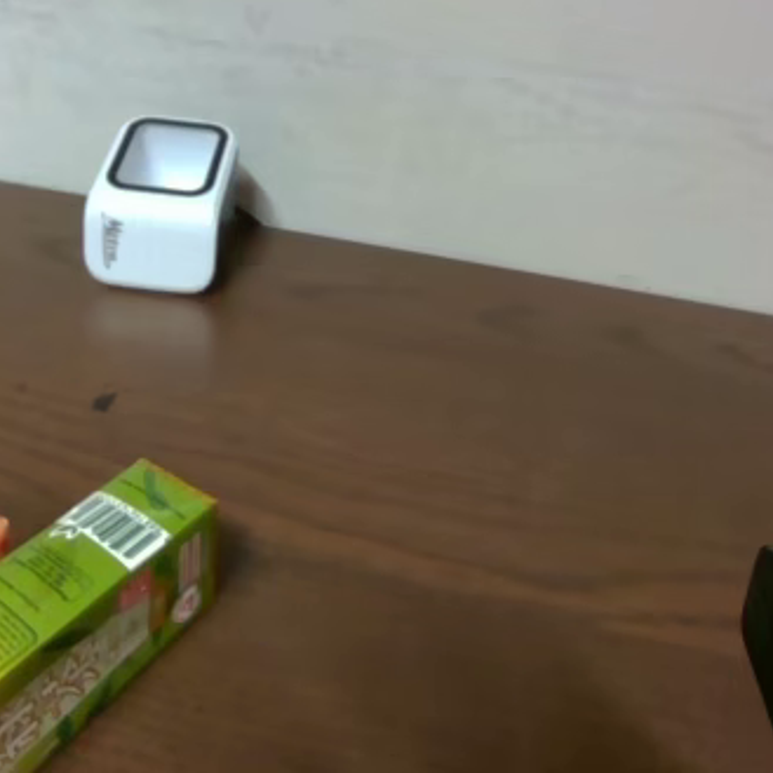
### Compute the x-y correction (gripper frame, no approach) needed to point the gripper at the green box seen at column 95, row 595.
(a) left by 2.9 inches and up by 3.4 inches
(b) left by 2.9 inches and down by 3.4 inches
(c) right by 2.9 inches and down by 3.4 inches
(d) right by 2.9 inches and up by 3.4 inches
b

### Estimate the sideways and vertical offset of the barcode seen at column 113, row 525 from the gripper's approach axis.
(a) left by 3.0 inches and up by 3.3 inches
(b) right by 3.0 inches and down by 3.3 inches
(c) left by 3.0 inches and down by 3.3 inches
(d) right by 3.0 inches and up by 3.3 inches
c

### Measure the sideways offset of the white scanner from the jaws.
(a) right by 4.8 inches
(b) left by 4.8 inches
b

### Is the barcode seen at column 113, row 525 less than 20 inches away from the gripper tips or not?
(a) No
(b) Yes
b

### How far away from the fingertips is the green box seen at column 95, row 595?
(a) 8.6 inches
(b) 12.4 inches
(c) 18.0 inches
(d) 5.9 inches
d

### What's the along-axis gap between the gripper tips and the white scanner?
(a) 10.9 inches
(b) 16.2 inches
b

